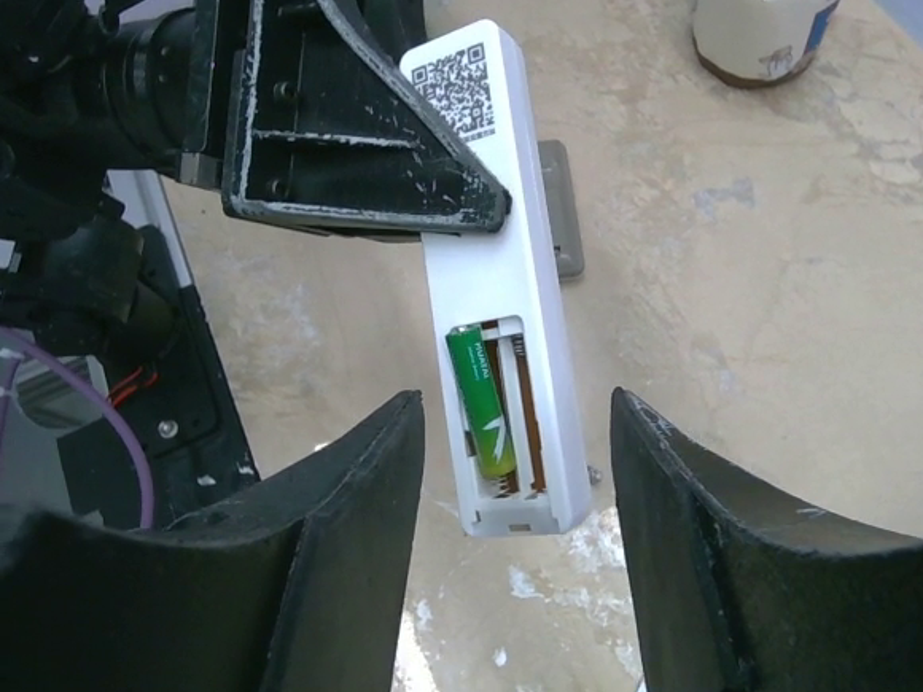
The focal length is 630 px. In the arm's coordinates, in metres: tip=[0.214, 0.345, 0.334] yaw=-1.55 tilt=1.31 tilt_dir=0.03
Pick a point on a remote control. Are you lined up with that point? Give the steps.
Remote control: pixel (484, 276)
Spot straight below the gripper: (519, 435)
Gap right in the picture ≈ -0.009 m
Gap up in the picture ≈ 0.042 m
Picture right, in the arm's axes = (cos(yaw), sin(yaw)) = (cos(-1.55), sin(-1.55)) = (0.021, -1.000)
Picture up, in the arm's axes = (-sin(yaw), cos(yaw)) = (1.000, 0.021)
Move = gap right · picture right + gap up · picture up = -0.009 · (0.021, -1.000) + 0.042 · (1.000, 0.021) = (0.042, 0.010) m
Goal = tip + move = (0.214, 0.345) + (0.042, 0.010) = (0.256, 0.355) m
Length of the move = √(0.042² + 0.010²) = 0.043 m
Lined up (within 0.02 m)? 0.043 ≥ 0.02, so no
